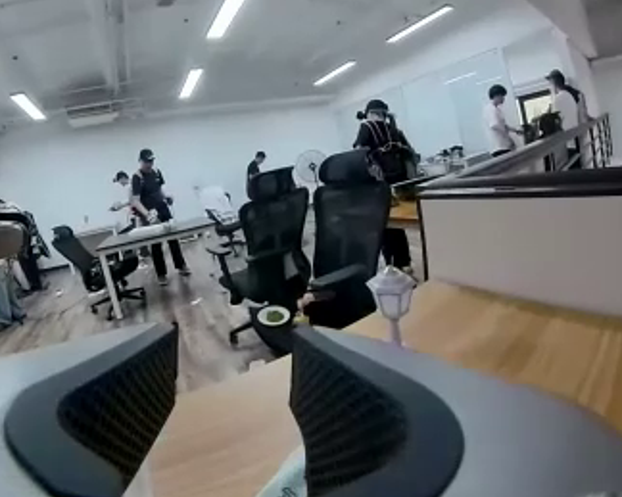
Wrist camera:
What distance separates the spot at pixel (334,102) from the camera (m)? 6.35 metres or so.
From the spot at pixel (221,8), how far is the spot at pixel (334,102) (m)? The distance is about 4.59 metres.
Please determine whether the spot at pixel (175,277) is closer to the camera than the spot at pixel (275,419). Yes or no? No
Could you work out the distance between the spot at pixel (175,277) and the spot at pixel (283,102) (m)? Around 4.38 metres.
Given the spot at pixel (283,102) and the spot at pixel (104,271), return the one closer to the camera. The spot at pixel (104,271) is closer.
